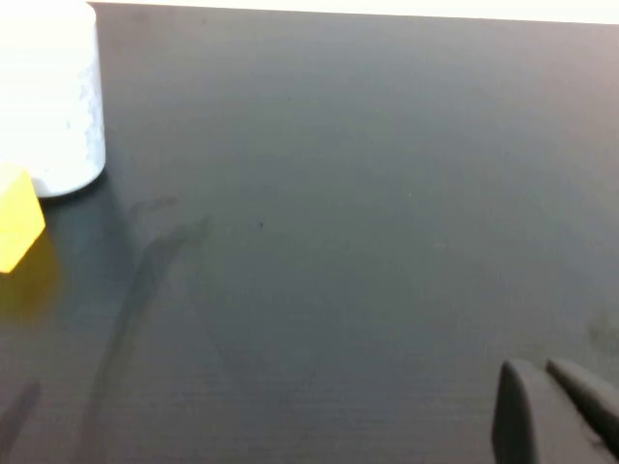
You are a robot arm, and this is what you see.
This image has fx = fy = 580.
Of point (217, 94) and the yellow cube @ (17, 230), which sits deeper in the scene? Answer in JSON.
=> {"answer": "point (217, 94)"}
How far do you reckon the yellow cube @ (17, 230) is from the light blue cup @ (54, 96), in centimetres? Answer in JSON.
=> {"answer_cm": 6.6}
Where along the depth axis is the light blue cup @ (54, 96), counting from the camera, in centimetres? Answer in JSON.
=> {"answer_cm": 27.9}
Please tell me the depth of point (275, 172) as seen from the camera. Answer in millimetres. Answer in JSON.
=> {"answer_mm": 342}
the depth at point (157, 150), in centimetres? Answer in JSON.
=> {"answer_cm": 35.2}
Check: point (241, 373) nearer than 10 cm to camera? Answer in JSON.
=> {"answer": false}
